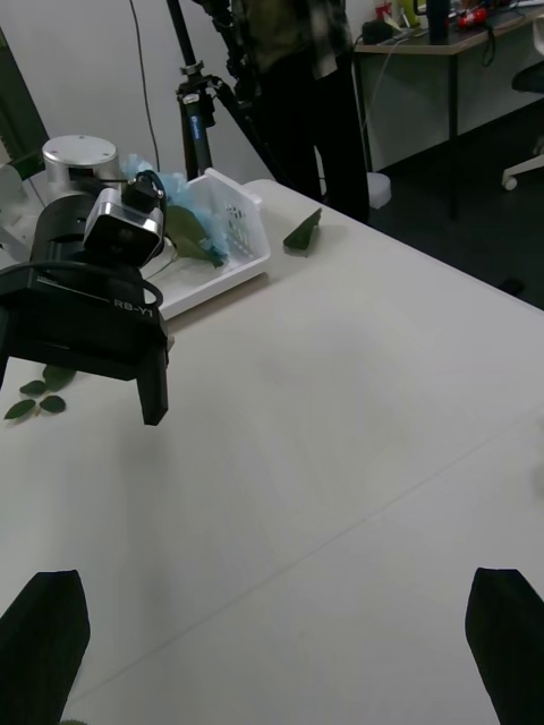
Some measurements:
**Question:** Along the viewing direction, how far away is the surface at (x=459, y=402)?
Options: 22.3 cm | 45.1 cm | 31.7 cm | 64.1 cm
**Answer:** 45.1 cm

**Question:** Next, the distance between the surface at (x=425, y=186) and the surface at (x=133, y=606).
Options: 450.4 cm | 260.2 cm
**Answer:** 260.2 cm

**Question:** So is the surface at (x=133, y=606) further from the camera than 70 cm, would you say?
Options: Yes | No
**Answer:** No

**Question:** Find out if the surface at (x=507, y=195) is farther than 330 cm from the camera
Options: Yes | No
**Answer:** No

**Question:** Please compare the surface at (x=432, y=597) and the surface at (x=425, y=186) and say which is nearer to the camera.
Options: the surface at (x=425, y=186) | the surface at (x=432, y=597)
**Answer:** the surface at (x=432, y=597)

